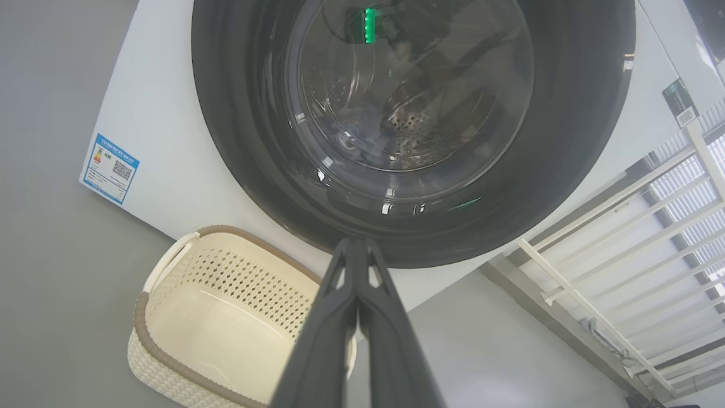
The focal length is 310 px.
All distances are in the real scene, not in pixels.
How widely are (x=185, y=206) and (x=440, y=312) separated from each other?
815mm

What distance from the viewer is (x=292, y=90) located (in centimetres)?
38.4

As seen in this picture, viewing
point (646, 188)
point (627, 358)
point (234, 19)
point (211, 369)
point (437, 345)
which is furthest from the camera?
point (627, 358)

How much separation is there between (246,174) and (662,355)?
2.433 metres

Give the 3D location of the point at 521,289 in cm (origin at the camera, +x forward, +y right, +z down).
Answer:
(146.2, 76.0, 41.0)

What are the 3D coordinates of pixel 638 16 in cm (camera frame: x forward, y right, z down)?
(29.9, 29.4, -20.0)

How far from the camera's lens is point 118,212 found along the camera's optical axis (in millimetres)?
512

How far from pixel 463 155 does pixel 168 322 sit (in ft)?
1.620

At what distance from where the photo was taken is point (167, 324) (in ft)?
1.510

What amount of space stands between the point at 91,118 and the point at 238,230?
0.398 m

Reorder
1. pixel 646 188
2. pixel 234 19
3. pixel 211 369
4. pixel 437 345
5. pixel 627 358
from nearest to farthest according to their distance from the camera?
pixel 234 19 → pixel 211 369 → pixel 437 345 → pixel 646 188 → pixel 627 358

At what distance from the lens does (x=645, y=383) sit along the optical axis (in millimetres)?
1700

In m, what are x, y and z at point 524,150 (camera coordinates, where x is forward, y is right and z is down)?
(0.363, 0.197, -0.065)

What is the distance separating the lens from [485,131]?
38.2 cm

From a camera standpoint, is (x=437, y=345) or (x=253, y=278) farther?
(x=437, y=345)

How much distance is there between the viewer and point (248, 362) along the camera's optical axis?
503mm

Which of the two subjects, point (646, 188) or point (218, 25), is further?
point (646, 188)

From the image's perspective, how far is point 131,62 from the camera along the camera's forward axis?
36.6cm

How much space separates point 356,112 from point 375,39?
0.093 m

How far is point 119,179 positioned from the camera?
0.472m

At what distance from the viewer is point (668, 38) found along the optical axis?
30.7 centimetres

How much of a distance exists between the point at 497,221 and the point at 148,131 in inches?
19.39

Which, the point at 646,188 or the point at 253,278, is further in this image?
the point at 646,188
